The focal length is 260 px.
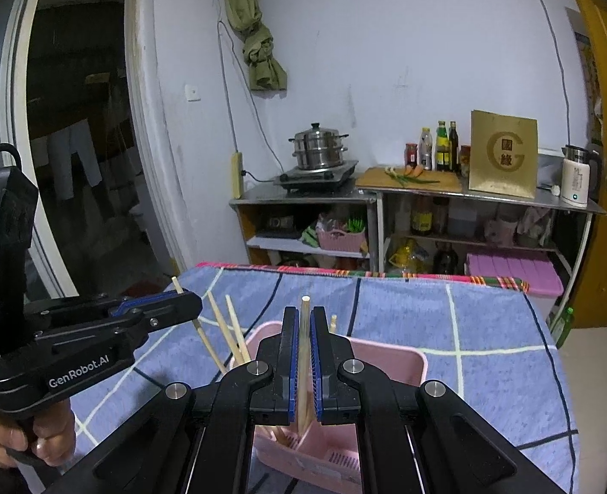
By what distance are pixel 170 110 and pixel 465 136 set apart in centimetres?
143.9

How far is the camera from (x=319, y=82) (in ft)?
4.302

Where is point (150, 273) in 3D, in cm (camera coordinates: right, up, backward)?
(-145.2, -24.6, -218.3)

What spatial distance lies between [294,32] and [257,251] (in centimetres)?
138.5

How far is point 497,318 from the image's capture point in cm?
33.0

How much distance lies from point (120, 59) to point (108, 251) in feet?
7.768

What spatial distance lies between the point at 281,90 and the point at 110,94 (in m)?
2.164

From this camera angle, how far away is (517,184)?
0.733 m

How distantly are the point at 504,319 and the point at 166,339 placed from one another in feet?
1.933

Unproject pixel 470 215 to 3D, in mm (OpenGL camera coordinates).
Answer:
(856, 163, -1147)

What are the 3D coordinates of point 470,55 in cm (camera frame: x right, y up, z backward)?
(86.3, 98.8, -86.7)

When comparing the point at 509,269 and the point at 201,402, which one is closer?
the point at 201,402

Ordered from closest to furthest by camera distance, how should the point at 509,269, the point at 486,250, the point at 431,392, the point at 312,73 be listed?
the point at 431,392 < the point at 509,269 < the point at 486,250 < the point at 312,73

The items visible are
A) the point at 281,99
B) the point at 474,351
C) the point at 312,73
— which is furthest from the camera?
the point at 281,99

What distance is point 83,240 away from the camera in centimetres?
242.9

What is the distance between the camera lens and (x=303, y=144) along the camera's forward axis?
47.17 inches

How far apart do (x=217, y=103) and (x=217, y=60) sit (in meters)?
0.256

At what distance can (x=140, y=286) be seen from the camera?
2.018 metres

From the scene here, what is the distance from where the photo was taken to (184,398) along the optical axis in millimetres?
63

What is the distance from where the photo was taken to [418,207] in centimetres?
126.5

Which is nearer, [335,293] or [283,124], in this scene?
[335,293]

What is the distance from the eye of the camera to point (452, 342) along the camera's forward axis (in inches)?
12.65
